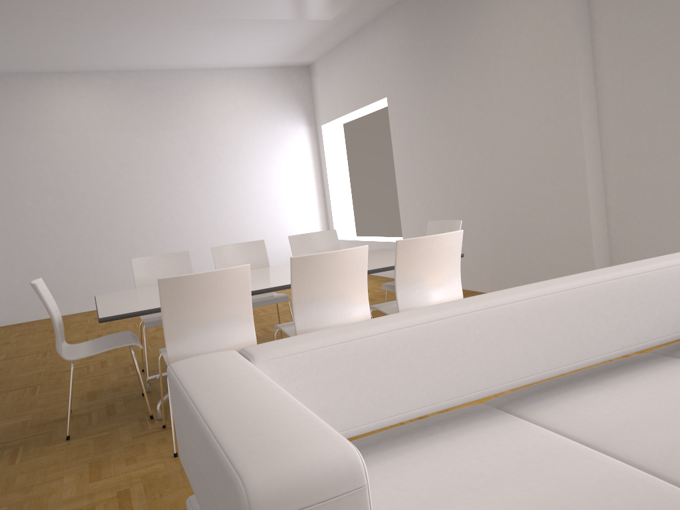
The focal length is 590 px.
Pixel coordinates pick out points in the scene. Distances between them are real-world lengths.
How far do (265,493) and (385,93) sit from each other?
7394 mm

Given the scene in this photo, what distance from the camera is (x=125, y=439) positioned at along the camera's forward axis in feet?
11.0

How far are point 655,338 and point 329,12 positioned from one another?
5748 millimetres

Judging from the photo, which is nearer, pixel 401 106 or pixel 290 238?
pixel 290 238

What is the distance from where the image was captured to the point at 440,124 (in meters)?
6.73

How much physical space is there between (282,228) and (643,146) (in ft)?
20.6

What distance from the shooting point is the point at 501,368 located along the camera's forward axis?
66.7 inches

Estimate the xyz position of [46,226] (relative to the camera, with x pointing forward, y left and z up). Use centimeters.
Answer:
(847, 422, 24)

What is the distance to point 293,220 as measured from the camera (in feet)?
32.7

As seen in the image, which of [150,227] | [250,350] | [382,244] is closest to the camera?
[250,350]

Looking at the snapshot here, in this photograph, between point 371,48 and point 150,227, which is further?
point 150,227

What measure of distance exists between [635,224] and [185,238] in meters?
6.59

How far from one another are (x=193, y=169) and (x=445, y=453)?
8359 mm

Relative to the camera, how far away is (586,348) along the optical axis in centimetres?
182

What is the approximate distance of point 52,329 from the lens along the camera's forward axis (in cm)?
752

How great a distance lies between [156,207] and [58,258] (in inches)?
61.9

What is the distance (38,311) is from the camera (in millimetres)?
8462

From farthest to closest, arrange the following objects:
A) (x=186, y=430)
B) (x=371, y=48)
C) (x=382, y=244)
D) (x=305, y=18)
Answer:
(x=382, y=244), (x=371, y=48), (x=305, y=18), (x=186, y=430)

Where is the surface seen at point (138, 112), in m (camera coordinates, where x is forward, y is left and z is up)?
(8.94, 3.06, 1.98)

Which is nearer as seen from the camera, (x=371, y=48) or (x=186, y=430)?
(x=186, y=430)

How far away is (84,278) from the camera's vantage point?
868 centimetres

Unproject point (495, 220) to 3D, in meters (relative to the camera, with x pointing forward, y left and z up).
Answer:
(6.08, -1.60, 0.23)

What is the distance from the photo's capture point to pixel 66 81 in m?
8.54
